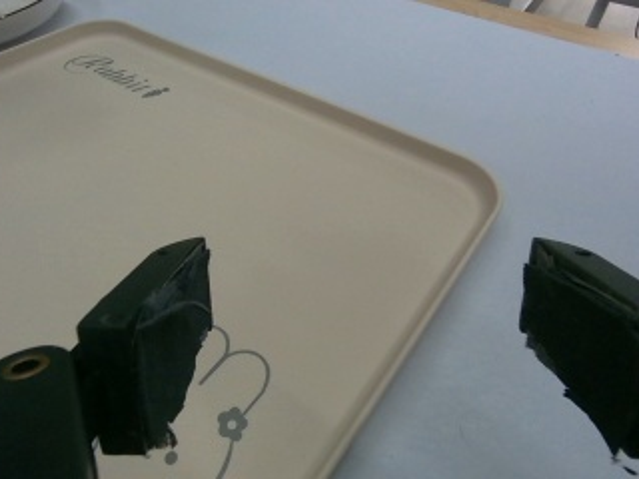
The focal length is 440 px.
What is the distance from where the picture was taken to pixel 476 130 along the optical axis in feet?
0.945

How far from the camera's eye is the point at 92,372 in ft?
0.223

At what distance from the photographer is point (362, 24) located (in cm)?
39.5

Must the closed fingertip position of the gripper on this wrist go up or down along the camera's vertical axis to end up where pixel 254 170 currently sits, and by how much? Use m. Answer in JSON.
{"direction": "up", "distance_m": 0.048}

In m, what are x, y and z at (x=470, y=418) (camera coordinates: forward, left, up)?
(0.167, -0.059, -0.070)

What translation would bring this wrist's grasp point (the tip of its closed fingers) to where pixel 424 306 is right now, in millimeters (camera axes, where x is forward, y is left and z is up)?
(85, -37, -24)

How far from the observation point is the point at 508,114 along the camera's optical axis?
0.300 meters

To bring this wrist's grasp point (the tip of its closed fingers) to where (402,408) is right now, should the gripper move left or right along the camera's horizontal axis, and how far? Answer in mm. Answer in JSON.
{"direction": "right", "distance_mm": 21}

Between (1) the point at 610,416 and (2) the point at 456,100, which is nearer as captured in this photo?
(1) the point at 610,416

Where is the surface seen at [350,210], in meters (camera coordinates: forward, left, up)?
(0.238, -0.017, 0.016)

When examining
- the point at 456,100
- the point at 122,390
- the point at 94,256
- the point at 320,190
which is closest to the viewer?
the point at 122,390

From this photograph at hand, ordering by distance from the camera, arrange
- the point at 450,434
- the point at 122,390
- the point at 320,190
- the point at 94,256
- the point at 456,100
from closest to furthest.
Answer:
the point at 122,390
the point at 450,434
the point at 94,256
the point at 320,190
the point at 456,100

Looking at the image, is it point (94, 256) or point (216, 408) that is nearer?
point (216, 408)

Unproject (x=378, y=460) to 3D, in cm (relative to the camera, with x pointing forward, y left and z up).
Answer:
(15.8, -2.2, -8.1)

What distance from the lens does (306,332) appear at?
0.191 metres

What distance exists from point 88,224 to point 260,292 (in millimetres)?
107

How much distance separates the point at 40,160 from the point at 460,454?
0.924ft

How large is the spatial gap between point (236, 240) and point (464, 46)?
0.273m

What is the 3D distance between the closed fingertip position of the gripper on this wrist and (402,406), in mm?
86

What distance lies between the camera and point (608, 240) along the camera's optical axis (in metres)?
0.225

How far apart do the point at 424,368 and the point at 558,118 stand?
0.217 metres

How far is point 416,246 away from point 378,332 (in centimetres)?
5.4

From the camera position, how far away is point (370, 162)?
263 millimetres

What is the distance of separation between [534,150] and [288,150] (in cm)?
15.7

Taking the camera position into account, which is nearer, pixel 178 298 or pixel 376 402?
pixel 178 298

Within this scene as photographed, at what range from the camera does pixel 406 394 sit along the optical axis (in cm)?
17.3

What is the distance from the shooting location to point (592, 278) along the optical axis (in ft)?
0.249
